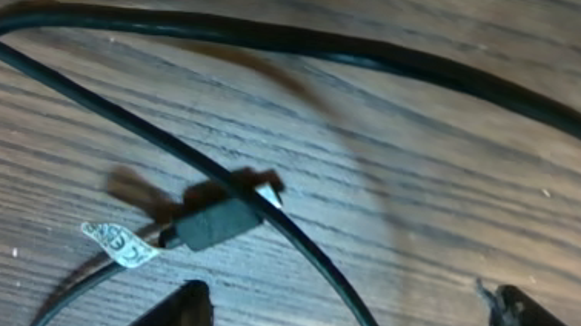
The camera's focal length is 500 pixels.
**Question:** For alignment with the plug located at x=219, y=223, is a left correction of the hand required?
**Answer:** Yes.

**Question:** how far ahead along the gripper direction is the plug located at x=219, y=223
In cm, please.
**Answer:** Approx. 3.7 cm.

